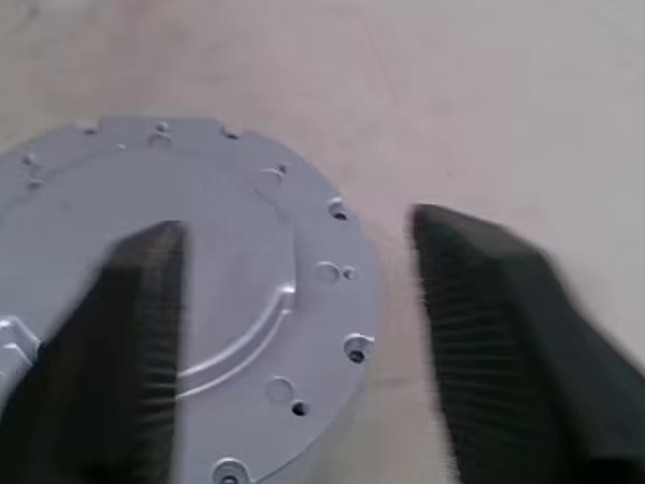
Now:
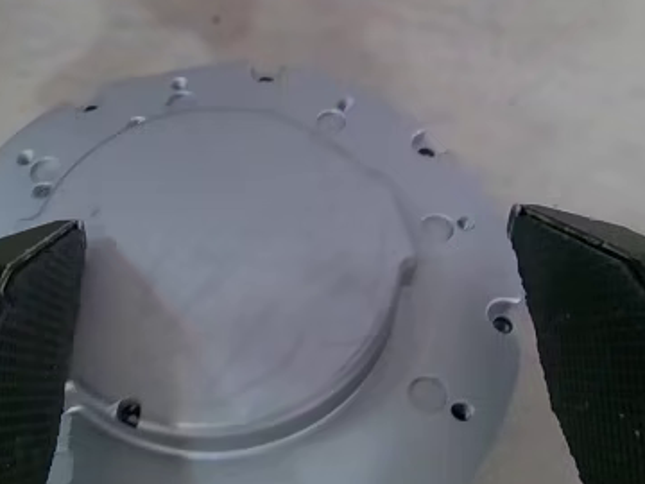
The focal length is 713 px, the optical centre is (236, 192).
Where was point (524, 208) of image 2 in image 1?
on the gripper
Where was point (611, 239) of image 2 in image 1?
on the gripper
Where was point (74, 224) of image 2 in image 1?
on the gripper
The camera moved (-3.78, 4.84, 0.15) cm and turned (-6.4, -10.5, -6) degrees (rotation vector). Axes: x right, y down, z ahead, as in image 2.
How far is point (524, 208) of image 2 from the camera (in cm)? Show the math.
Same point in image 1: it moves with the camera, so can't triangulate
Estimated depth ≈ 10.2 cm
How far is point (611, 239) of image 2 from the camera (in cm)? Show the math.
Same point in image 1: it moves with the camera, so can't triangulate
Estimated depth ≈ 8.0 cm
